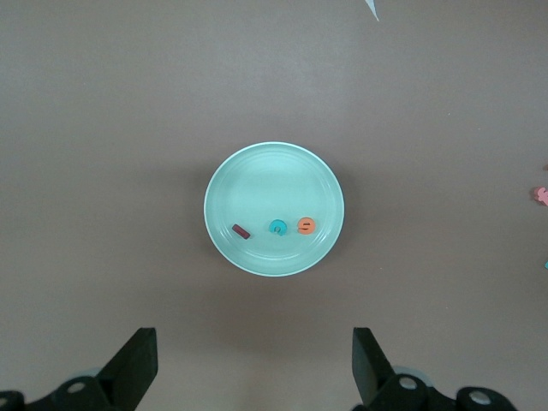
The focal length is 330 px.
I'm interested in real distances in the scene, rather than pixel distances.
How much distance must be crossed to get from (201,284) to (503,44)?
544mm

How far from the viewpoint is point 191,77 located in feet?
1.457

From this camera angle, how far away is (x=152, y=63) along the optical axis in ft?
1.442

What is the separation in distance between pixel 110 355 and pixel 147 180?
319 millimetres

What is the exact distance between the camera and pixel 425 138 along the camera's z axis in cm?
46.5

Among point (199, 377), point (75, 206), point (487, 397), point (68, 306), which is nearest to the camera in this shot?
point (487, 397)

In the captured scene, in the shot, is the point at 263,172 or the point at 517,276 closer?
the point at 263,172

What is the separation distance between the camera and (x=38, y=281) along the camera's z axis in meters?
0.525

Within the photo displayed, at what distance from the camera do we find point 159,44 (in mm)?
433

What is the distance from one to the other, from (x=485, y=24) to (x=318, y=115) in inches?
9.46

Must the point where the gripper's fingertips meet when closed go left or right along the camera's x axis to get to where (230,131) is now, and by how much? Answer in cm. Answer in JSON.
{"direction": "left", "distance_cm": 5.4}

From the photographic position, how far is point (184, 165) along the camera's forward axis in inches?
18.75

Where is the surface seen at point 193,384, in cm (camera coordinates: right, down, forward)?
(-14.5, 30.8, 57.8)

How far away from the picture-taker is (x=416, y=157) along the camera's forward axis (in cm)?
47.2

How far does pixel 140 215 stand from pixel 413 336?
0.480 m

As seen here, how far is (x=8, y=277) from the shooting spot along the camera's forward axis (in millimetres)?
523

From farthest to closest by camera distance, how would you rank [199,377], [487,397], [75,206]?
[199,377], [75,206], [487,397]

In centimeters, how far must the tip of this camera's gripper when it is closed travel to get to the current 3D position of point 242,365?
45.4

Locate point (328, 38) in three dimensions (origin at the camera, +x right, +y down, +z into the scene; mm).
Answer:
(68, -223, 431)

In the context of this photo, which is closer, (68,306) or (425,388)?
(425,388)

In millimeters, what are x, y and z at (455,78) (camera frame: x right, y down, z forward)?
(241, -177, 444)

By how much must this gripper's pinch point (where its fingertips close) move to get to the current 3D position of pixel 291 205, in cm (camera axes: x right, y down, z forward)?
(3.2, -6.7, 32.3)

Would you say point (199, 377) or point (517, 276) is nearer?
point (517, 276)

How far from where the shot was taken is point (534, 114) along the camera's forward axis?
456mm

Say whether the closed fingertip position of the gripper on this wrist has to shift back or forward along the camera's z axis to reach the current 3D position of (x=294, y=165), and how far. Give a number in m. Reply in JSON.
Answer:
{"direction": "forward", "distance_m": 0.304}

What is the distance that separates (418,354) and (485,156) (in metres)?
0.339

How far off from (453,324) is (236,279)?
0.365 meters
